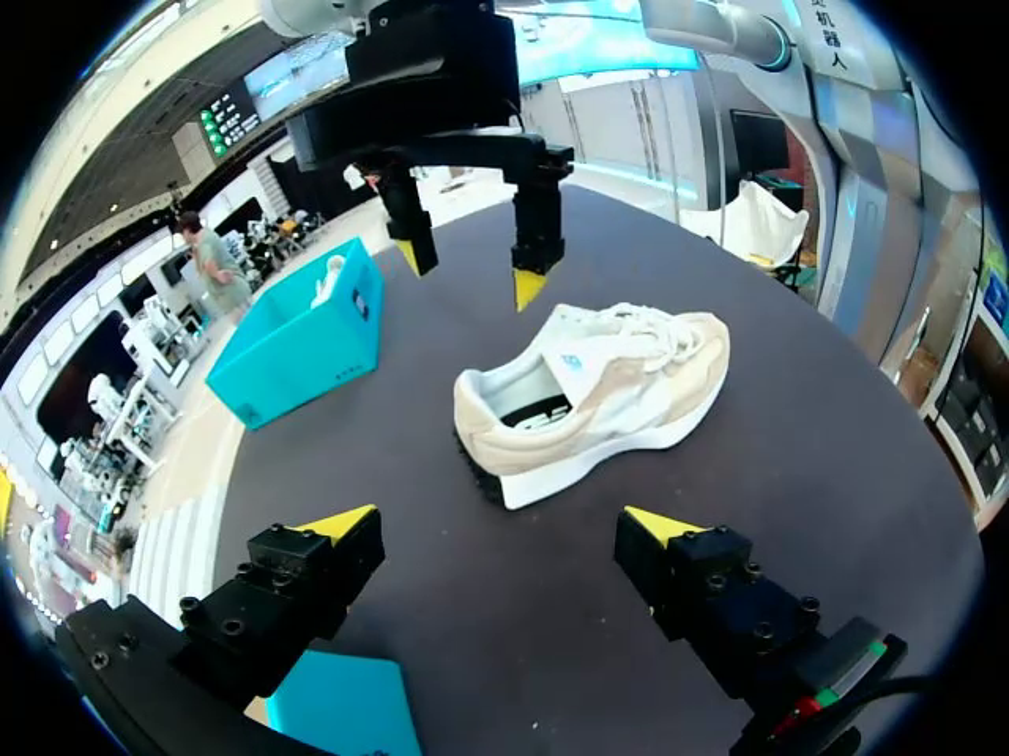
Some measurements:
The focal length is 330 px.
If the gripper is at the image centre, which way, left or right, must it move in the image to get away from the teal box at (x=289, y=353)?
Options: left | right
=> right
Splitting the photo down the middle, which half would be wrong to throw away if the teal box at (x=289, y=353) is needed, right or left?
Options: right | left
=> left
